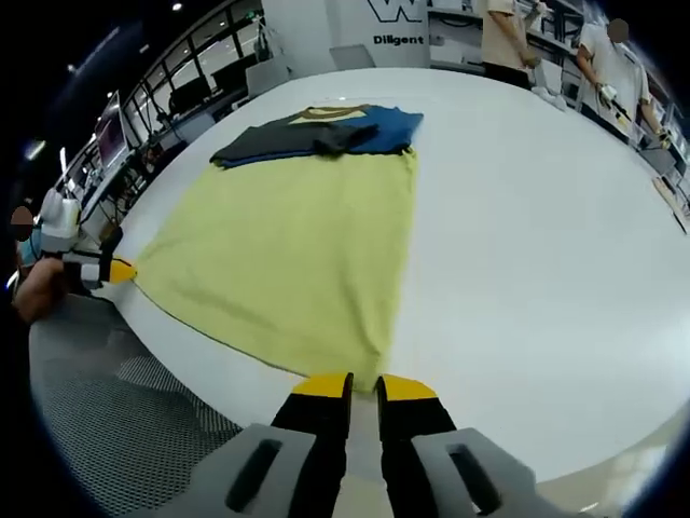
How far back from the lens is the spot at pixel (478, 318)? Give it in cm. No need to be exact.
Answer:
13 centimeters
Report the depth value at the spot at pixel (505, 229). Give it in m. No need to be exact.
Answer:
0.16 meters
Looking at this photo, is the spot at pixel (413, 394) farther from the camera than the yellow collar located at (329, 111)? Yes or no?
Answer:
no
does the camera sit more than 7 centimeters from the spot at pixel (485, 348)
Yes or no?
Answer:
yes
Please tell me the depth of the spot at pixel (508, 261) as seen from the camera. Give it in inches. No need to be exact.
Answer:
6 inches
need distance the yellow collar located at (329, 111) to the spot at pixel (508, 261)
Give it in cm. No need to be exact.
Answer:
40 centimeters
